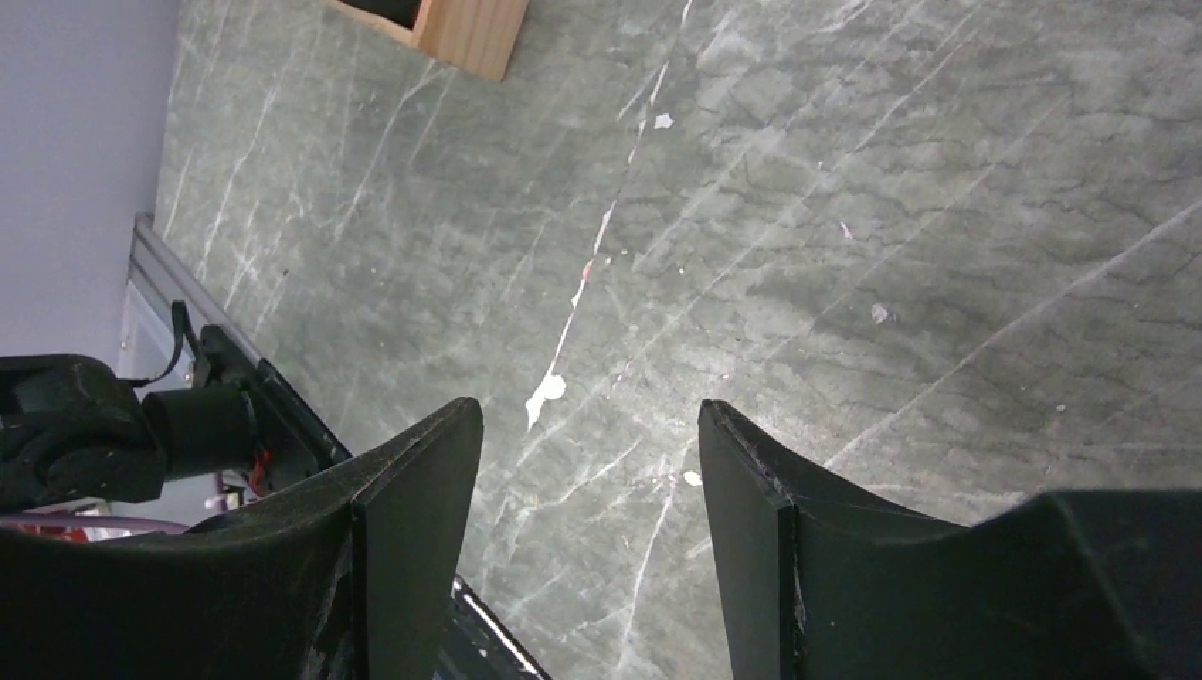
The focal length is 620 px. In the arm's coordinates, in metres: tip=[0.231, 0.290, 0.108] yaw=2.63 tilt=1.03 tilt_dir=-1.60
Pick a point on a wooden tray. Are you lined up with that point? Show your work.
Wooden tray: at (475, 31)
Spot straight below the gripper: (759, 385)
Gap right in the image ≈ -0.119 m
Gap up in the image ≈ 0.153 m
Image right, in the arm's axes = (cos(yaw), sin(yaw)) = (cos(2.63), sin(2.63)) = (-0.872, 0.490)
Image up, in the arm's axes = (-sin(yaw), cos(yaw)) = (-0.490, -0.872)
Move = gap right × image right + gap up × image up = -0.119 × (-0.872, 0.490) + 0.153 × (-0.490, -0.872) = (0.029, -0.192) m
Goal = tip + move = (0.231, 0.290) + (0.029, -0.192) = (0.260, 0.098) m
Distance to move = √(0.029² + (-0.192)²) = 0.194 m
Lined up (within 0.02 m)? 0.194 ≥ 0.02, so no
